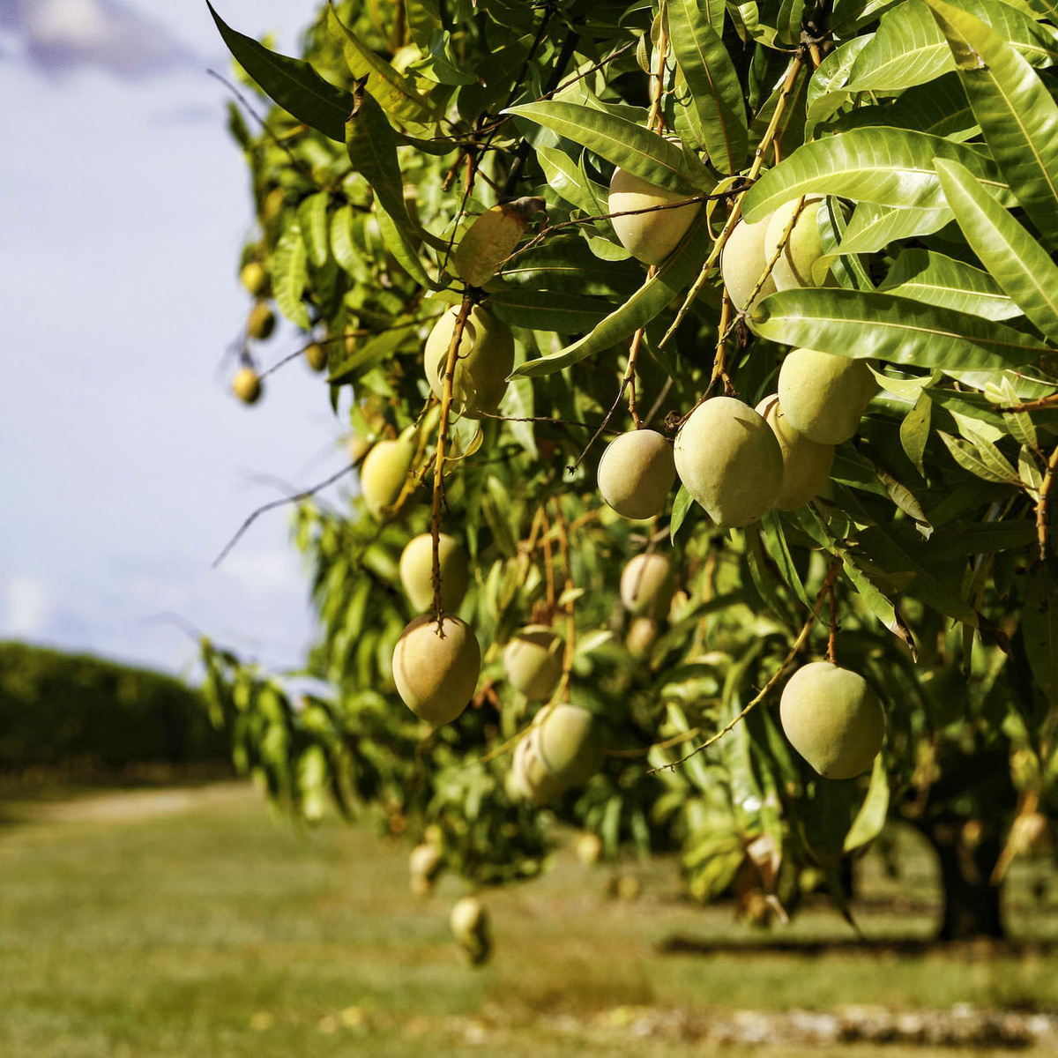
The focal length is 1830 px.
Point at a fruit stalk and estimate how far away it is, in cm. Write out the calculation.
Location: (443, 446)
Edges: (439, 630), (465, 294)
Apparent size = √((465 - 439)² + (630 - 294)²) = 337 px
True size ≈ 28.9 cm
Distance = focal length · true size / apparent size = 1830 · 28.9 / 337 = 156.9 cm
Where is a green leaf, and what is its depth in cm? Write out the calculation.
Location: (890, 330)
Edges: (755, 311), (1044, 351)
Apparent size = √((1044 - 755)² + (351 - 311)²) = 292 px
True size ≈ 21.8 cm
Distance = focal length · true size / apparent size = 1830 · 21.8 / 292 = 136.6 cm
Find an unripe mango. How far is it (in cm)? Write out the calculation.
Location: (729, 461)
Edges: (708, 400), (750, 522)
Apparent size = √((750 - 708)² + (522 - 400)²) = 129 px
True size ≈ 10.0 cm
Distance = focal length · true size / apparent size = 1830 · 10.0 / 129 = 141.9 cm
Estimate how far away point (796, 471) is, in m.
1.51
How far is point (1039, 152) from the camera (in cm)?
130.6
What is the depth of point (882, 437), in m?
1.66
